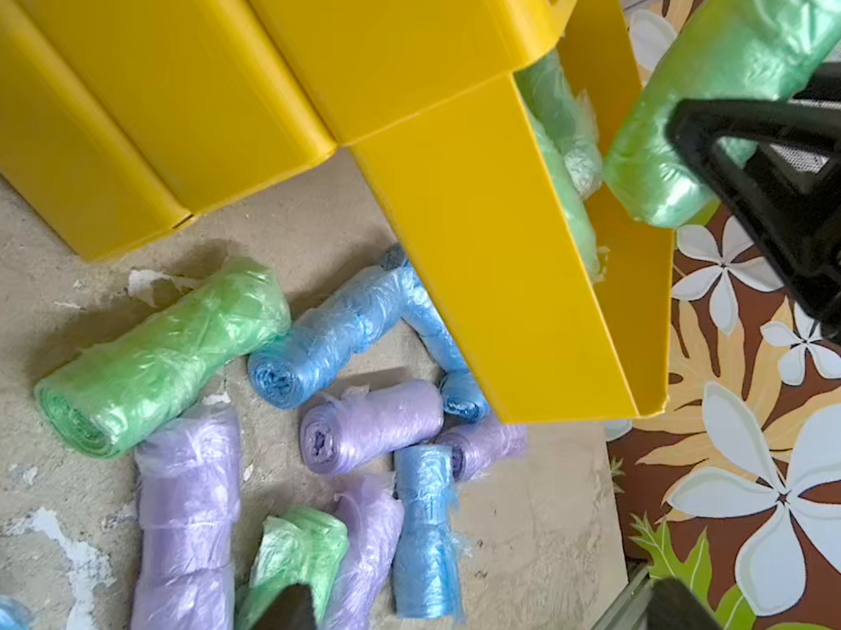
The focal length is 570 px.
sensor-to-green roll near column 130, row 381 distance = 223 mm
object width the green roll near column 130, row 381 = 37 mm
3D distance between the green roll near column 130, row 381 and the blue roll near column 425, row 556 = 209 mm
